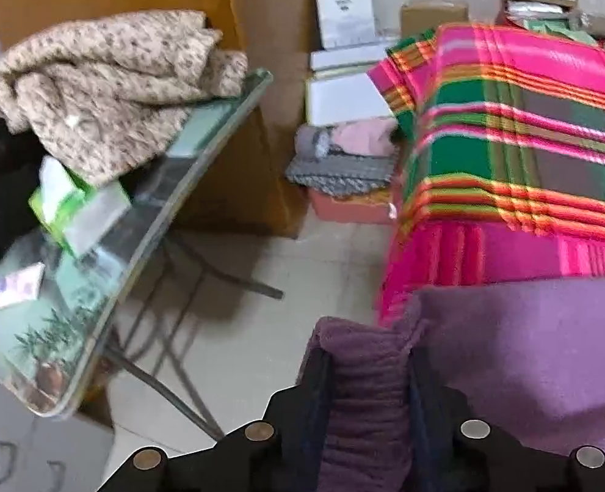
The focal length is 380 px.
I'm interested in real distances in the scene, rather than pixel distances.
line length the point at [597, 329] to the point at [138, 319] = 1100 mm
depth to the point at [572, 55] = 263 mm
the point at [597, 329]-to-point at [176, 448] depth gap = 677 mm
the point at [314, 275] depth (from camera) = 1030 mm
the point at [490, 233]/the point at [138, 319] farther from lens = the point at [138, 319]
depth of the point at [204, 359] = 922 mm
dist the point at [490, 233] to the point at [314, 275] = 883 mm
